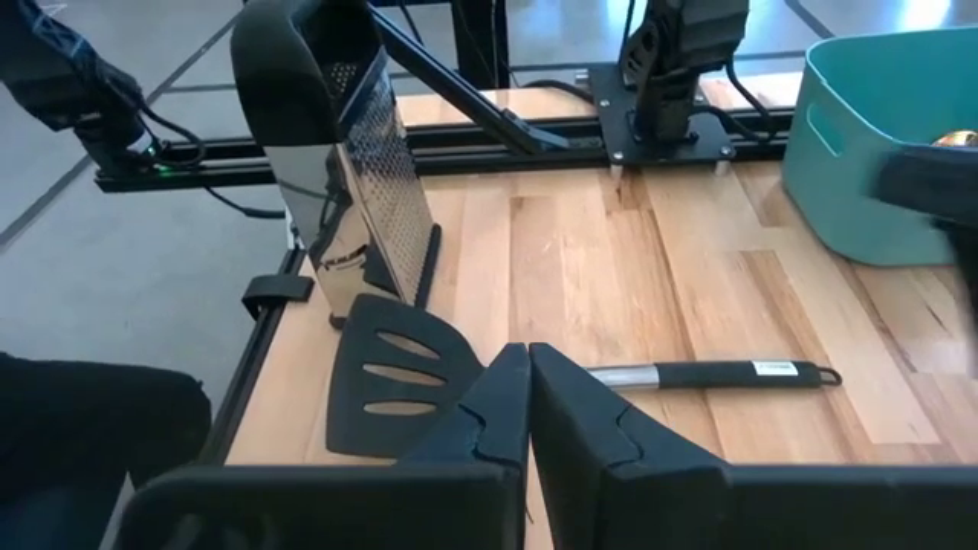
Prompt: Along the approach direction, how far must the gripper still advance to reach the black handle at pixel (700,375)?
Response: 19.5 cm.

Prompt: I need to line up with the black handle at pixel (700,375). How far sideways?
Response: Right 13.6 cm.

